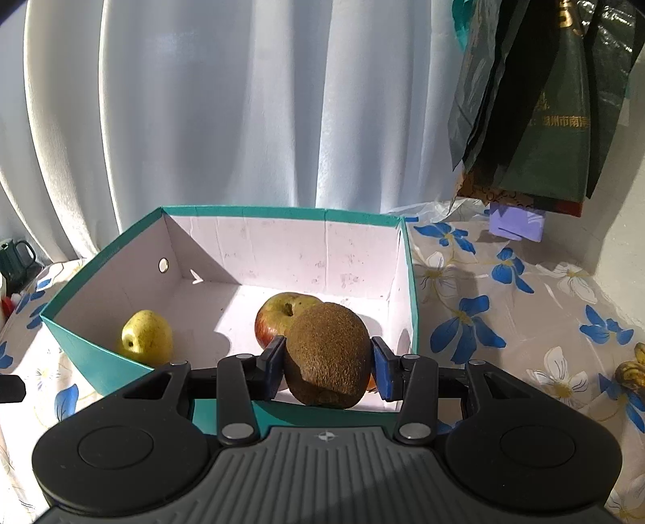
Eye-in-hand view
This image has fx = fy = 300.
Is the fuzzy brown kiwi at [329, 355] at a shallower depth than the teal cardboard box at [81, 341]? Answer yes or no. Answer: Yes
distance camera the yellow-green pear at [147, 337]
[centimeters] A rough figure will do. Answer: 23 cm
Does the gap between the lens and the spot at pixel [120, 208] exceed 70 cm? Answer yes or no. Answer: No
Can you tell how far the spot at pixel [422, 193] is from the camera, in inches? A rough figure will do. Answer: 21 in
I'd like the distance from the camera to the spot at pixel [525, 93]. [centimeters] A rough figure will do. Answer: 22 cm
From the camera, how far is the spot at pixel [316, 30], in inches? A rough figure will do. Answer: 13 in
